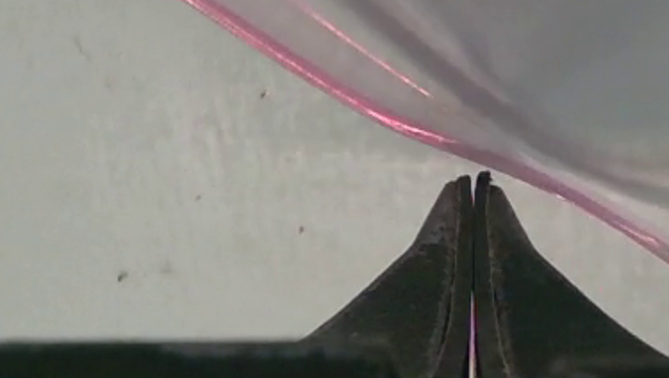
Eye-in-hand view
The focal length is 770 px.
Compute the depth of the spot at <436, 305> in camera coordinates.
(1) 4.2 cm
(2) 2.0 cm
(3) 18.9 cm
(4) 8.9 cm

4

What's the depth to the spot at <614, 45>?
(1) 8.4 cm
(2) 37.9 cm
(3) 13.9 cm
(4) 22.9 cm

3

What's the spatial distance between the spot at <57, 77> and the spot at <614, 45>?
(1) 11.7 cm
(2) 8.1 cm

1

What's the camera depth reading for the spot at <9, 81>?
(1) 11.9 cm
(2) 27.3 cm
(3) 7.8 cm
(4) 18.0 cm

4

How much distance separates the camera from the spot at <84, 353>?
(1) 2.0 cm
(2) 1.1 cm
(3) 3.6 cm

3

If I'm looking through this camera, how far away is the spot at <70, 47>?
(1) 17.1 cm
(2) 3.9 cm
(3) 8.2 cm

1

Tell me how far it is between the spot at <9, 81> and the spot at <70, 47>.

1.8 cm

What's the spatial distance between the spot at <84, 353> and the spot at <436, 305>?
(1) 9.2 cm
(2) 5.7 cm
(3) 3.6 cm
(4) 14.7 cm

2

